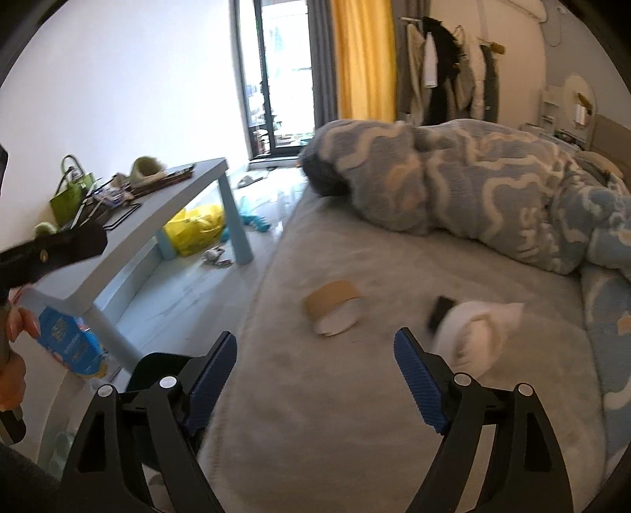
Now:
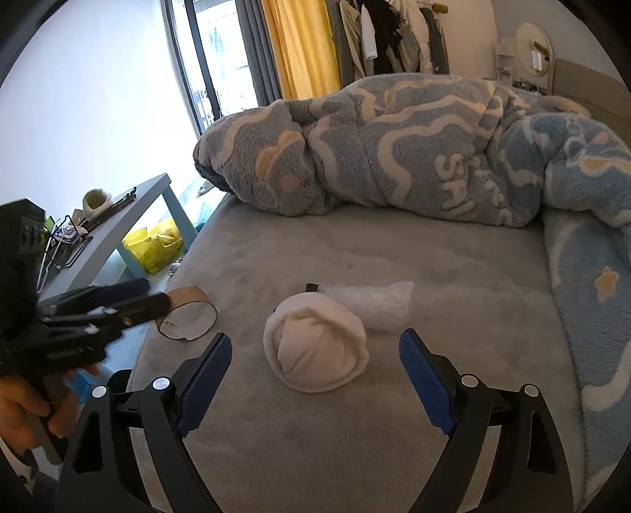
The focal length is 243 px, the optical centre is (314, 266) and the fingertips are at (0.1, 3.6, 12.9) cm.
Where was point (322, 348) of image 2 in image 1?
[485, 347]
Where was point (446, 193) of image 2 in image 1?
[523, 238]
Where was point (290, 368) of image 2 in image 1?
[468, 360]
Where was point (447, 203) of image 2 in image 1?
[521, 246]
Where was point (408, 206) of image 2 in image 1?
[492, 243]
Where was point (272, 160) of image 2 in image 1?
[402, 176]
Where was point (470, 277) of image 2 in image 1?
[536, 308]
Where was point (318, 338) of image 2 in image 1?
[486, 338]
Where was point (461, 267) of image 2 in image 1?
[529, 299]
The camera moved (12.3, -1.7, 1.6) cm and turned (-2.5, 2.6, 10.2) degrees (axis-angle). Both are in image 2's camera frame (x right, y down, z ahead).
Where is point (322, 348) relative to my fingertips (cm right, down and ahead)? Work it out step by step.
Same point in image 1: (485, 347)
Lens distortion: too large to triangulate
Depth by eye ≈ 12.6 cm
Right of the camera ≈ 0.4 cm
Down from the camera ≈ 4.5 cm
Offset = (right, down, depth) - fingertips = (0.4, 4.5, 12.6) - (0.1, 3.6, 12.9) = (0.3, 0.9, -0.3) cm
Would the fingertips close on that exact spot? yes
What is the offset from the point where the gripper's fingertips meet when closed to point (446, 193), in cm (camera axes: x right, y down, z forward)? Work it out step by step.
Same point in image 1: (523, 238)
Lens distortion: too large to triangulate
Depth by eye ≈ 25.0 cm
Right of the camera ≈ 15.8 cm
Down from the camera ≈ -8.7 cm
Offset = (right, down, depth) - fingertips = (15.8, -8.7, 25.0) - (0.1, 3.6, 12.9) = (15.7, -12.3, 12.1) cm
Would the fingertips close on that exact spot? no
